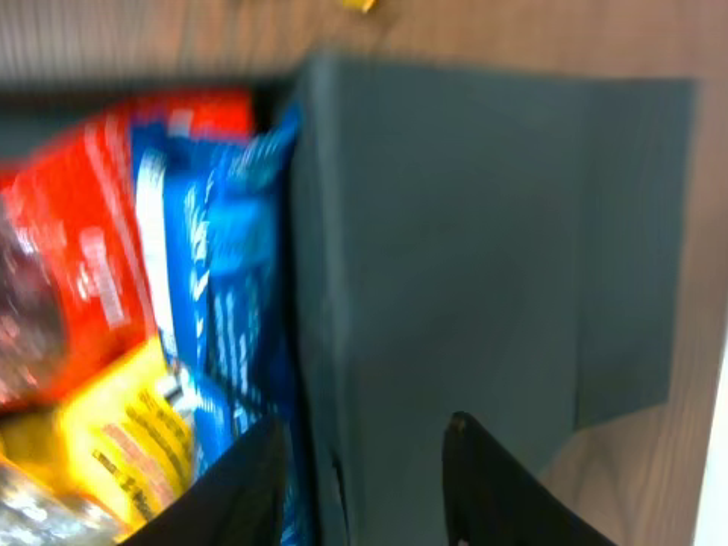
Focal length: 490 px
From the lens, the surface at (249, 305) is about 14.7 cm away.
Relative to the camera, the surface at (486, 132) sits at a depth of 18.8 cm.
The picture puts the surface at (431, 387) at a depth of 18.1 cm.
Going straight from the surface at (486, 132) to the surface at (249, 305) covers 11.1 cm.
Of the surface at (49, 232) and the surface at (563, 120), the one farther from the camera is the surface at (563, 120).
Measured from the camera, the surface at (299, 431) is 17.0 cm away.
